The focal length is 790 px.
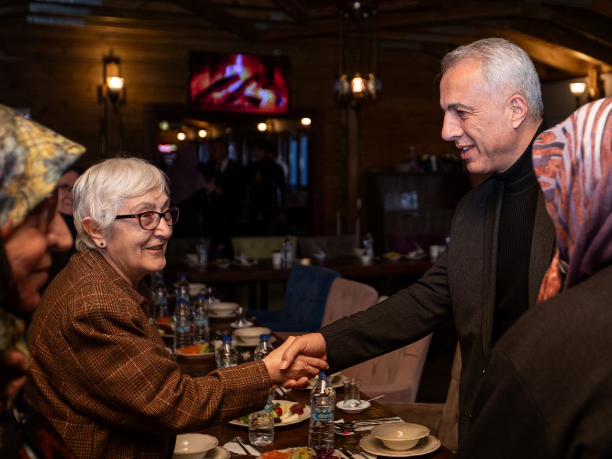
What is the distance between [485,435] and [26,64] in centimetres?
970

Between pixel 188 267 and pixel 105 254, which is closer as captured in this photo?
pixel 105 254

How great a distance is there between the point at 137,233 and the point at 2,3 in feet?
24.2

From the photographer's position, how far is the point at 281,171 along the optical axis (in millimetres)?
9937

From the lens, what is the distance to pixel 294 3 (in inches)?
269

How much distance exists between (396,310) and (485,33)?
852 centimetres

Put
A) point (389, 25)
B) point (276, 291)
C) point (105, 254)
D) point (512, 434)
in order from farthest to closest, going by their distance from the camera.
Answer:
point (276, 291)
point (389, 25)
point (105, 254)
point (512, 434)

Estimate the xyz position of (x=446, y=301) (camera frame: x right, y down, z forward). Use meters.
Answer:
(0.42, 0.21, 2.31)

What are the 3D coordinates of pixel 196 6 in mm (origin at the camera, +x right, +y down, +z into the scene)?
(-1089, -2222, 7930)

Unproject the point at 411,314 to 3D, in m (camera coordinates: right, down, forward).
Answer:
(0.32, 0.25, 2.33)

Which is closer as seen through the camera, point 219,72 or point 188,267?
point 188,267

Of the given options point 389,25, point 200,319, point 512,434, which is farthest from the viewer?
point 389,25

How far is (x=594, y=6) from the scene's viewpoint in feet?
26.2

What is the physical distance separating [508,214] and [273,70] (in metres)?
8.52

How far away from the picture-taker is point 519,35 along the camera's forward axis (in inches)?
417

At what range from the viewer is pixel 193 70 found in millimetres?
10025

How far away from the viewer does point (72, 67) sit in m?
9.91

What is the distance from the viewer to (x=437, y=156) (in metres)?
11.5

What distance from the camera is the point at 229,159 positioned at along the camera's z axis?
991 cm

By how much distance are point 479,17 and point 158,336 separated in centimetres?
712

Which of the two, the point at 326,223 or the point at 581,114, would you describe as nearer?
the point at 581,114

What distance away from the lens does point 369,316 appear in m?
2.33

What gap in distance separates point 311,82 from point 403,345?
8.89 m
